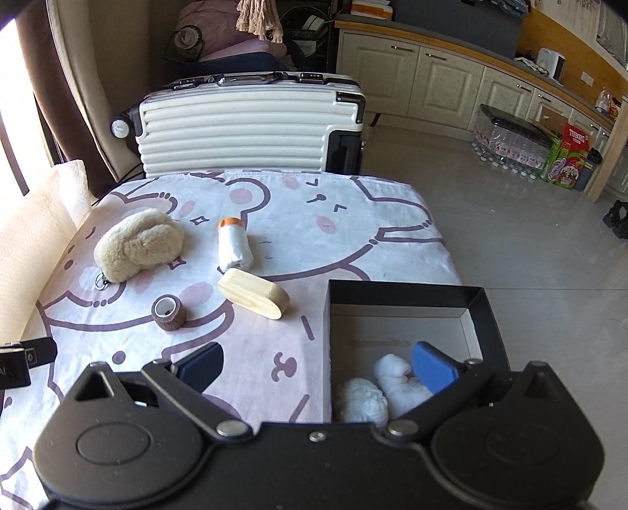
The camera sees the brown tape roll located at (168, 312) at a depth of 33.8 centimeters.
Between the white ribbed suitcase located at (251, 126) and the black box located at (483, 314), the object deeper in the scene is the white ribbed suitcase.
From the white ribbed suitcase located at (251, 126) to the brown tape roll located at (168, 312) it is 37.8 centimeters.
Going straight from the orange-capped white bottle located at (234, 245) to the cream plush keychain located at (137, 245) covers 14.3 centimeters.
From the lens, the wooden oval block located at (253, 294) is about 33.3 centimeters away.
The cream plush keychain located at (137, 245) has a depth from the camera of 35.1 centimeters.
